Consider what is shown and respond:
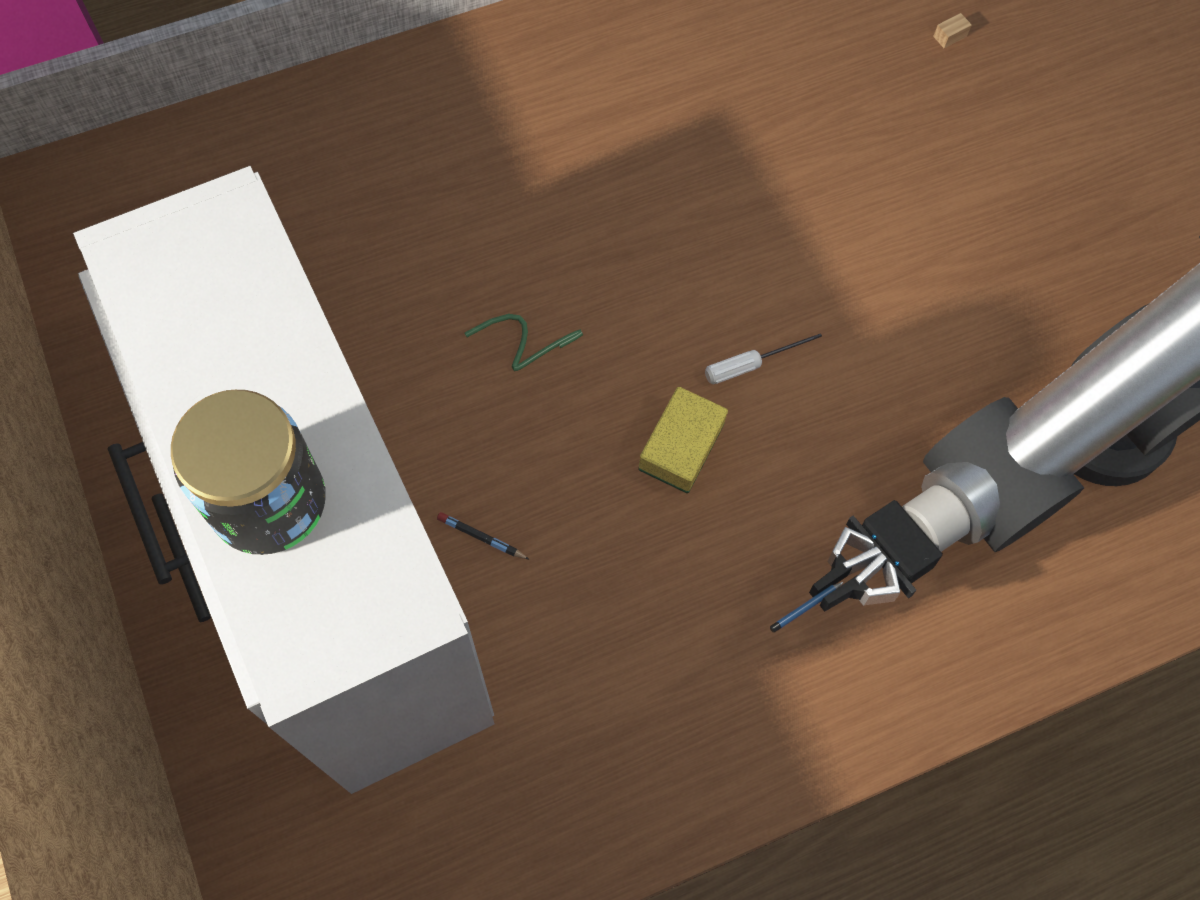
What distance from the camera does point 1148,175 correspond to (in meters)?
1.54

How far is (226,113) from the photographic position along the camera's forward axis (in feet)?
5.07

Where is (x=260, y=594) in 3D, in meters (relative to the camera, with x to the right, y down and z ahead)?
(-0.251, 0.107, 0.934)

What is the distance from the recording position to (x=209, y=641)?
1297 millimetres

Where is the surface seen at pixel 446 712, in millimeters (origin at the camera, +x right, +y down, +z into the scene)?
(-137, 233, 1123)

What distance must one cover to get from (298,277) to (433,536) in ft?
1.29

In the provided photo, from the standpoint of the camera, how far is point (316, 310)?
102.5 cm

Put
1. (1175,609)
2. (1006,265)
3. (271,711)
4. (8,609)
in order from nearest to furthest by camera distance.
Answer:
1. (271,711)
2. (8,609)
3. (1175,609)
4. (1006,265)

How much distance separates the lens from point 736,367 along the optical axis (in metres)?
1.41

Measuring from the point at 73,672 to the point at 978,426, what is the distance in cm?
86.6

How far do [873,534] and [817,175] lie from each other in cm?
51.2

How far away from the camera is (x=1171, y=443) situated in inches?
53.91

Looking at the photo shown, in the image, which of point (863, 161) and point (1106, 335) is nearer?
point (1106, 335)

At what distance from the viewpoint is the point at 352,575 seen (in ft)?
3.09

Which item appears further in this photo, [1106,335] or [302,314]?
[1106,335]

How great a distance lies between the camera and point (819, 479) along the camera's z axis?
1381 mm

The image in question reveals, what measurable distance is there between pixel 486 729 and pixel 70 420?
0.57 metres

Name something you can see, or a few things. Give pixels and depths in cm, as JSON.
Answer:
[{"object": "screwdriver", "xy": [744, 363], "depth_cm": 140.8}, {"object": "pen", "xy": [803, 608], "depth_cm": 120.5}]
